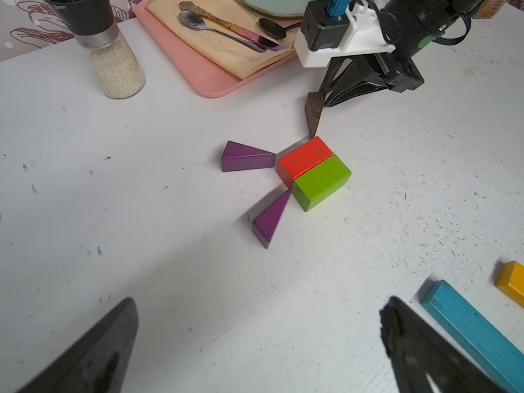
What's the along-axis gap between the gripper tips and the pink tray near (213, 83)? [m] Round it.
approx. 0.33 m

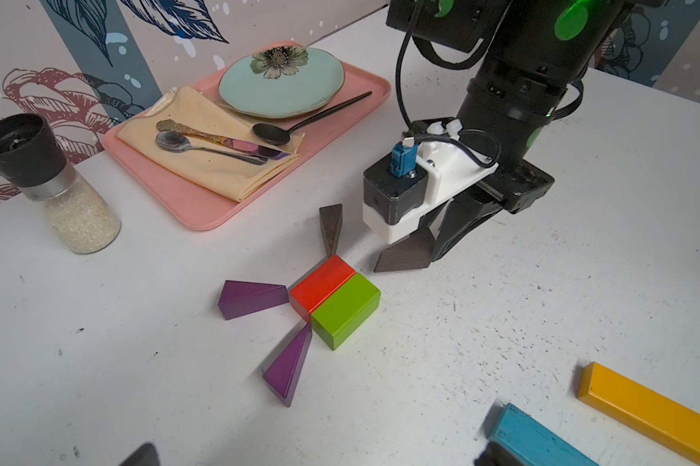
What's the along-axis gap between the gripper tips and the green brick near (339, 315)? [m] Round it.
approx. 0.18 m

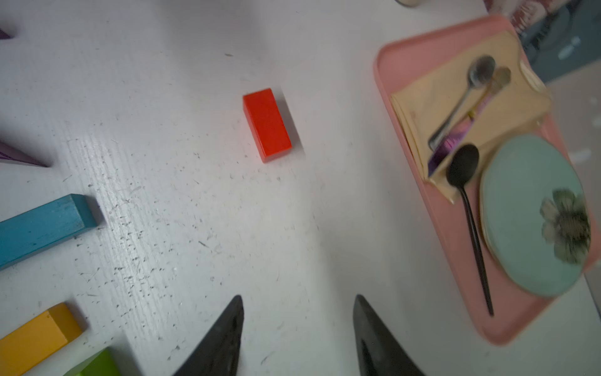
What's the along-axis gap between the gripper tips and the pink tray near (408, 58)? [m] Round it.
approx. 0.26 m

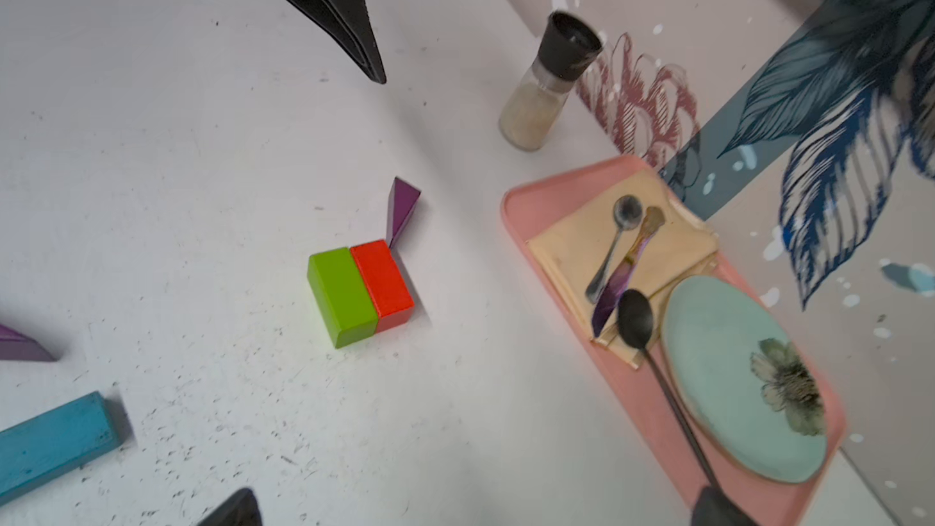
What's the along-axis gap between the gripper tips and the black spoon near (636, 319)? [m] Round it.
approx. 0.29 m

